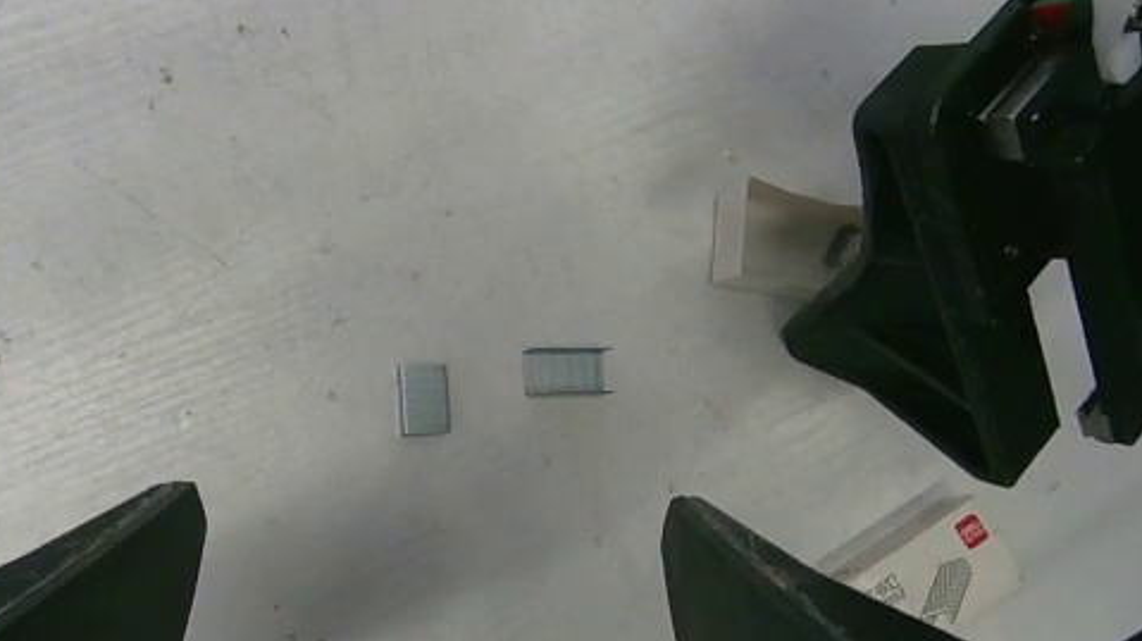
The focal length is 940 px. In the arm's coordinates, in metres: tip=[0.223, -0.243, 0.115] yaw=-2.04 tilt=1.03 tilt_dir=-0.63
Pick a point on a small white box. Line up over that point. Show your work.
Small white box: pixel (933, 561)
Going straight down, the gripper lands at: (348, 516)
Error right in the image ≈ 0.166 m
Error up in the image ≈ -0.011 m
Image right, in the arm's axes = (cos(yaw), sin(yaw)) = (cos(-2.04), sin(-2.04)) = (-0.452, -0.892)
Image up, in the arm's axes = (-sin(yaw), cos(yaw)) = (0.892, -0.452)
Move = error right * image right + error up * image up = 0.166 * (-0.452, -0.892) + (-0.011) * (0.892, -0.452) = (-0.085, -0.143) m
Target = tip + move = (0.223, -0.243) + (-0.085, -0.143) = (0.138, -0.386) m
Length of the move = sqrt((-0.085)^2 + (-0.143)^2) = 0.166 m
Lined up already (within 0.02 m)? 0.166 >= 0.02, so no
